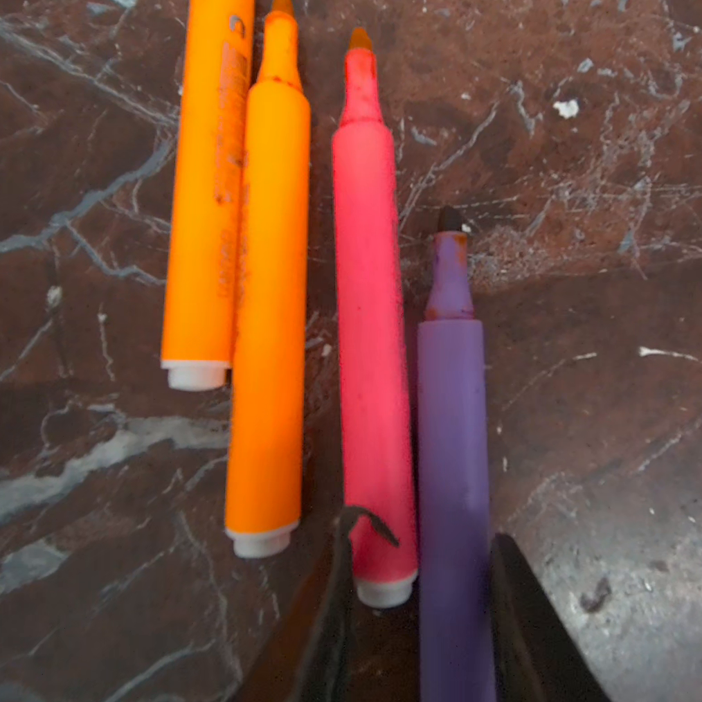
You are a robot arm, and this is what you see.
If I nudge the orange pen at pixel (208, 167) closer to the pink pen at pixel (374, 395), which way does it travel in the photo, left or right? Right
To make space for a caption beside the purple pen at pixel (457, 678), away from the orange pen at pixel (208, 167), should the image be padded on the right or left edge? Right
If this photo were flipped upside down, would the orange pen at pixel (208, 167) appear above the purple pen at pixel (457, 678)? No
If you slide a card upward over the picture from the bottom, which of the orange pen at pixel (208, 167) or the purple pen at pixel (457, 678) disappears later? The orange pen
